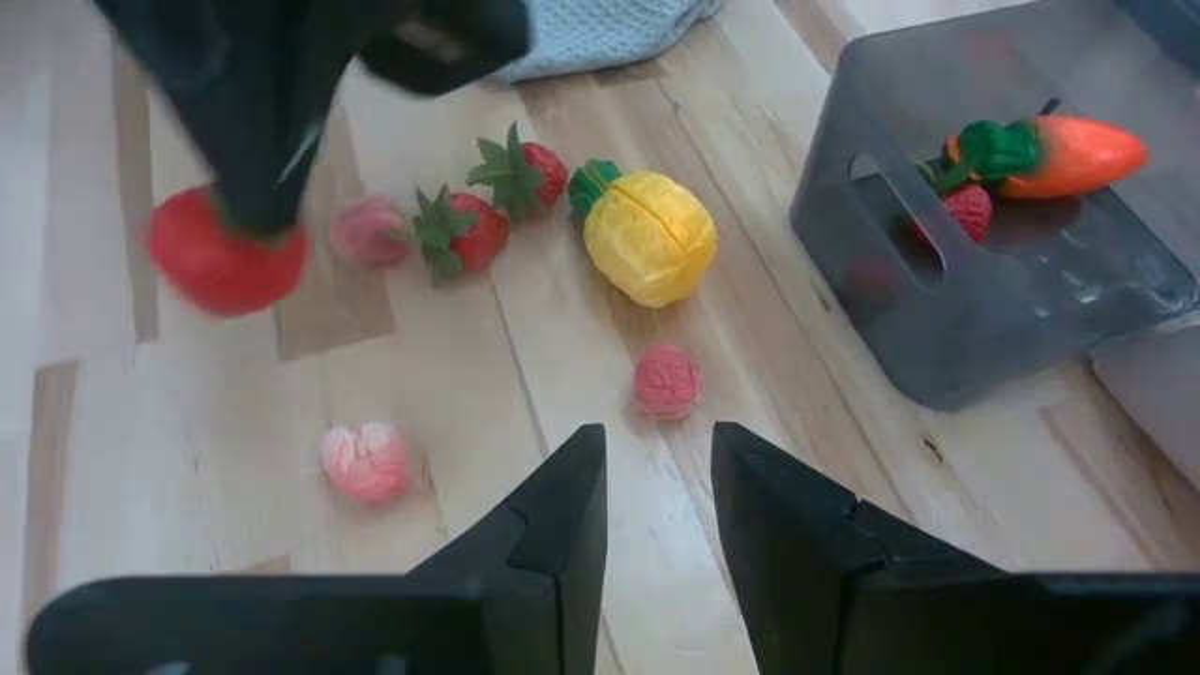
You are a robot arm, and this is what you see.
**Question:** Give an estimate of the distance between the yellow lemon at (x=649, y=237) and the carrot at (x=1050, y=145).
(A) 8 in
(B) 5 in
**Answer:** A

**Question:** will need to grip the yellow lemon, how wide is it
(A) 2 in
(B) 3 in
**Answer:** A

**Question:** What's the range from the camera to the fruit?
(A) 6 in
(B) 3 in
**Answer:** A

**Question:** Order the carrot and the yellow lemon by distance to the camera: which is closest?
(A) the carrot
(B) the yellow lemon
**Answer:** B

